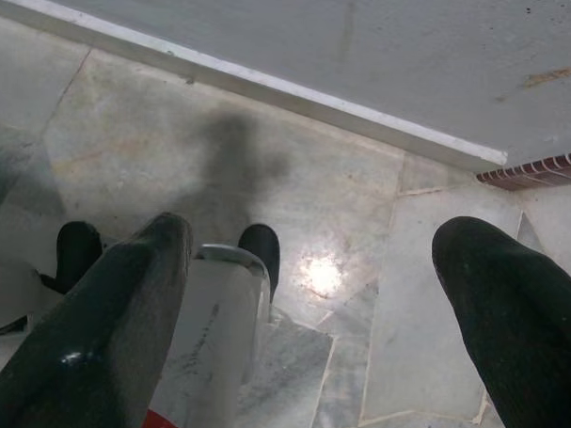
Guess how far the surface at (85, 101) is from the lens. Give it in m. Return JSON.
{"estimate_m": 0.635}

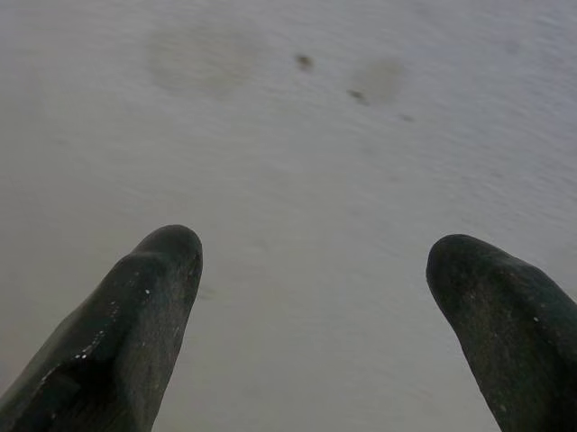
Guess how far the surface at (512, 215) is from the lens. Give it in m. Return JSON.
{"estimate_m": 0.192}

